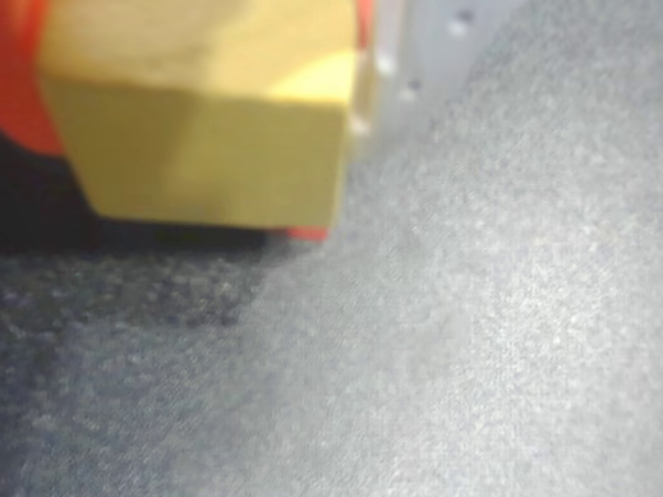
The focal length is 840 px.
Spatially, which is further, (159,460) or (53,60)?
(159,460)

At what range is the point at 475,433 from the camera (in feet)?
0.29

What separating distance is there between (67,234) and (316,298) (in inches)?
1.12

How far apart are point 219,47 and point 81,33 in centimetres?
1.0

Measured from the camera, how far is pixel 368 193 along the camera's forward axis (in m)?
0.10

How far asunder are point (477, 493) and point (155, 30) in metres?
0.06

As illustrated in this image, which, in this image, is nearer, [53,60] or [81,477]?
[53,60]

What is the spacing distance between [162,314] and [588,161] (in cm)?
5.2

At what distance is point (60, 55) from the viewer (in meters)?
0.06

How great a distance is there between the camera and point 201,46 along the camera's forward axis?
0.205 feet

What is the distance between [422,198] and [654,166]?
0.03 meters

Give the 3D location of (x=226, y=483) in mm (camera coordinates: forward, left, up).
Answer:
(88, 11, -25)

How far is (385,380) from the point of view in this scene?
0.09 metres

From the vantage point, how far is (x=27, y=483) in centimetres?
8.6

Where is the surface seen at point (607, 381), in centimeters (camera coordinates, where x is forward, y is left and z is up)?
(9.2, -3.1, -1.5)

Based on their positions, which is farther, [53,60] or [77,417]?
[77,417]

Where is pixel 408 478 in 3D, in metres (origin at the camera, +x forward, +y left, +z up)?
(0.089, -0.008, -0.025)

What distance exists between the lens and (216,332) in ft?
0.30

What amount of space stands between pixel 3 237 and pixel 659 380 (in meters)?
0.07

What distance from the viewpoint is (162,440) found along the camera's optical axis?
88 millimetres

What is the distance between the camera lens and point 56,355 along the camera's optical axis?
0.09 m
